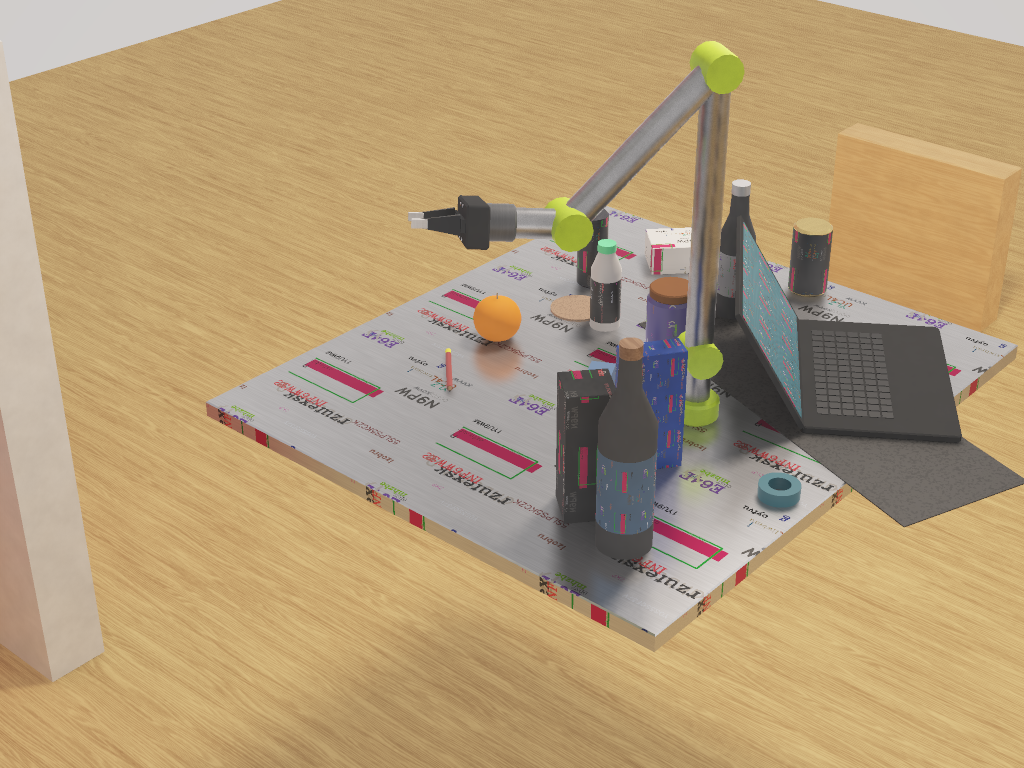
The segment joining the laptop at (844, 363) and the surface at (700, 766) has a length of 1.0 metres.
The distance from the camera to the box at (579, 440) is 2.1 metres.
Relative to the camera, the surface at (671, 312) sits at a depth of 2.4 metres.
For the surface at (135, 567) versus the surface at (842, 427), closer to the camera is the surface at (842, 427).
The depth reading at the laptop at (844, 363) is 2.5 metres.
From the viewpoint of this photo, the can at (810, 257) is 2.7 metres away.
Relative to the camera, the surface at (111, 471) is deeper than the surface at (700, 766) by 0.9 metres.
